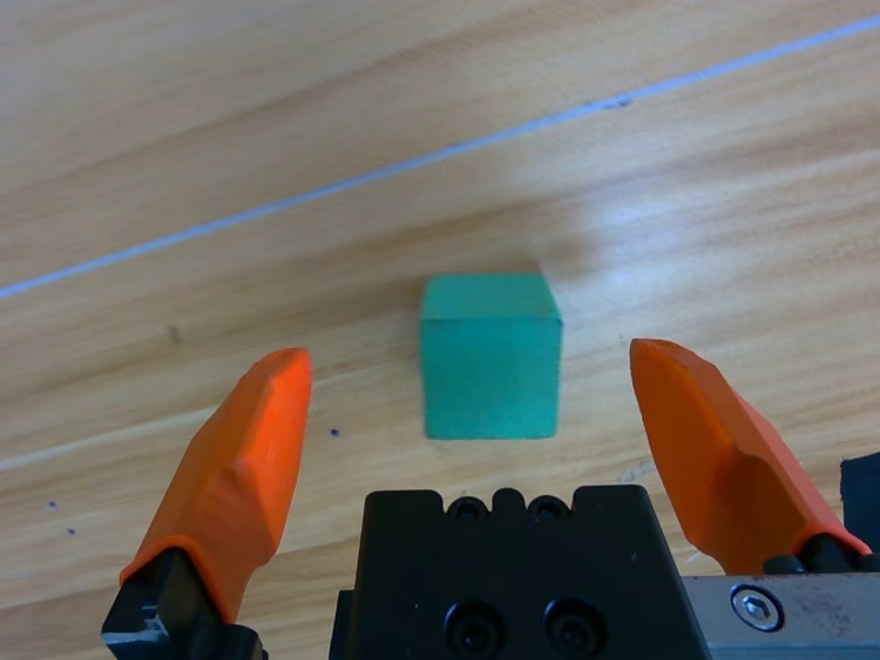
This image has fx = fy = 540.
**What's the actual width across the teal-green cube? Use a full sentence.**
A gripper closing on the teal-green cube needs an opening of about 39 mm.

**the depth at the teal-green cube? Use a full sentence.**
The teal-green cube has a depth from the camera of 150 mm.

